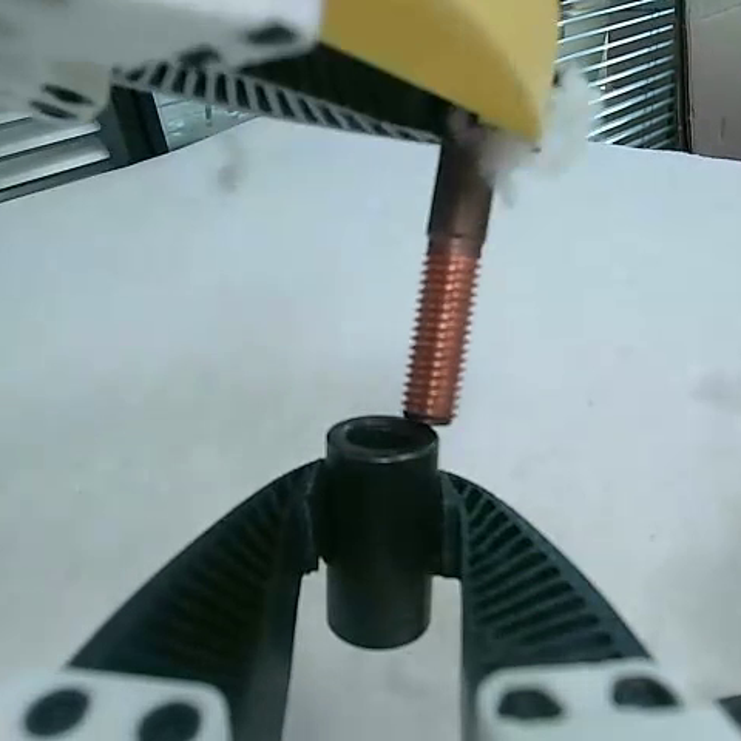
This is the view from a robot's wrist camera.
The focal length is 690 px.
Figure out the length of the bolt at 445,332.
roughly 45mm
If I'm looking through this camera, how far away is the sleeve at 380,539?
roughly 114mm
How far does the camera sit from the bolt at 445,332?
roughly 117mm
